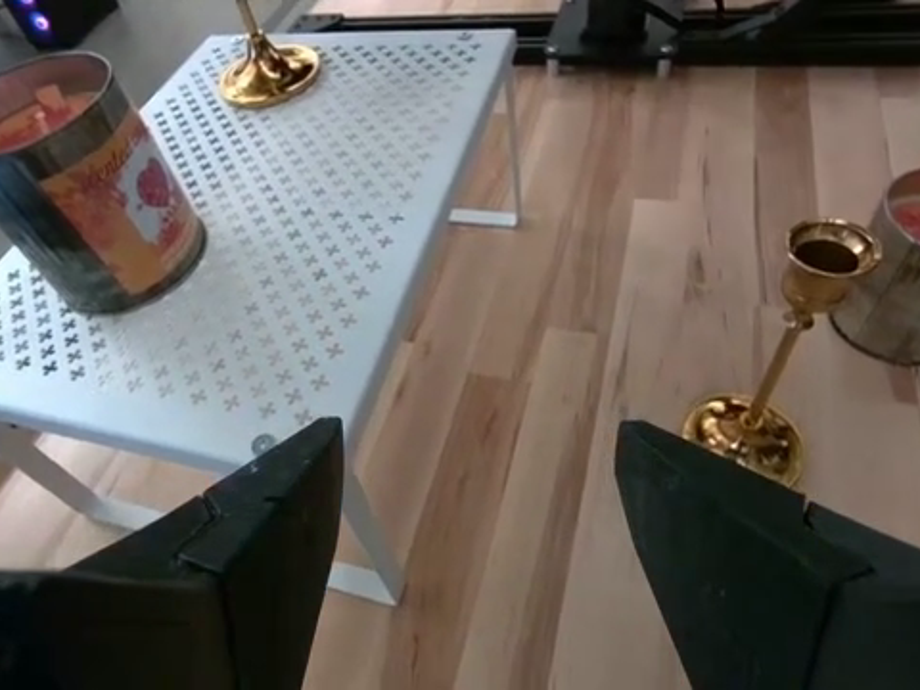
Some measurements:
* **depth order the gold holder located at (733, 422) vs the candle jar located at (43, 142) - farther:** the gold holder
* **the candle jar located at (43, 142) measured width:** 7 cm
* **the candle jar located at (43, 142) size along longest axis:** 11 cm
